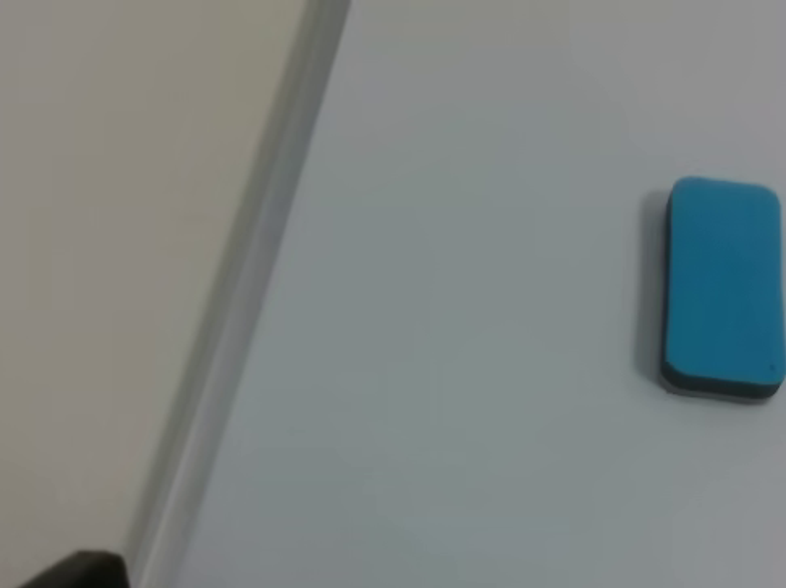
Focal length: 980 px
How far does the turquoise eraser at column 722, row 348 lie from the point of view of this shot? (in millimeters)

404

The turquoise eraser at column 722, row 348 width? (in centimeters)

5.0

